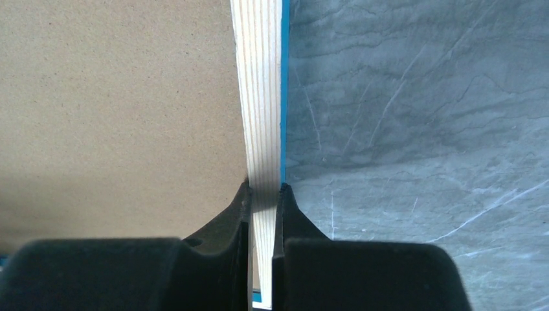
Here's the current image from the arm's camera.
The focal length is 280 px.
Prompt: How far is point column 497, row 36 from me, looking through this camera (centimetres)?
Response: The distance between the lens and point column 497, row 36 is 9.4 centimetres.

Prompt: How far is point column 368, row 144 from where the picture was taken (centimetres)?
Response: The camera is separated from point column 368, row 144 by 13.3 centimetres.

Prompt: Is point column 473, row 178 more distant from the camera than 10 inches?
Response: Nope.

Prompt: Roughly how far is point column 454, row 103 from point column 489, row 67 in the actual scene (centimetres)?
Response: Going straight from point column 454, row 103 to point column 489, row 67 covers 1.7 centimetres.

